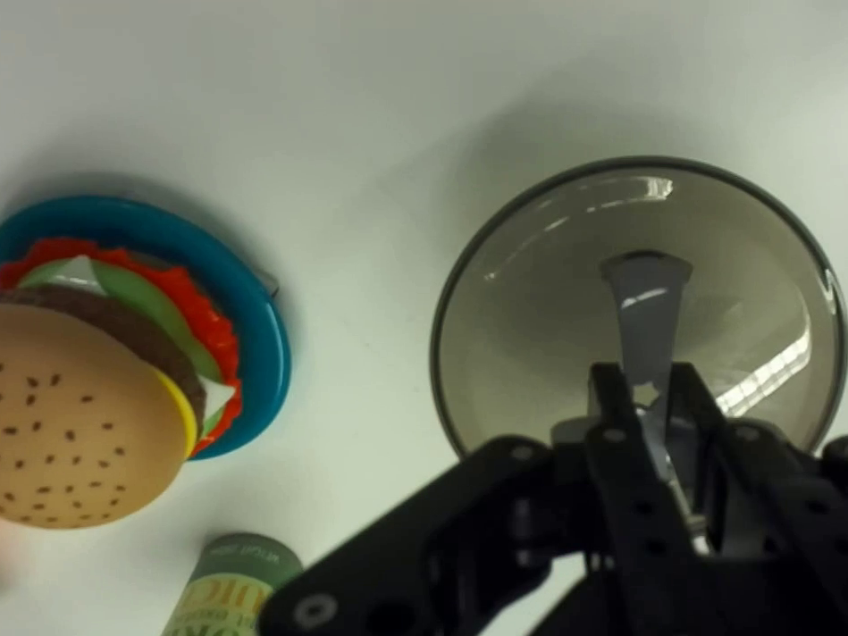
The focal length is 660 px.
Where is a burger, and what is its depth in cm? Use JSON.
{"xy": [61, 402], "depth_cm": 16.2}
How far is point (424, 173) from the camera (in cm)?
20.2
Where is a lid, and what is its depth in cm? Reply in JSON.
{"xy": [587, 308], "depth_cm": 17.1}
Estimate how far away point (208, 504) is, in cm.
26.7
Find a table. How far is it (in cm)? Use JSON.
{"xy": [364, 268], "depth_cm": 21.7}
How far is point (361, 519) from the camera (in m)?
0.273
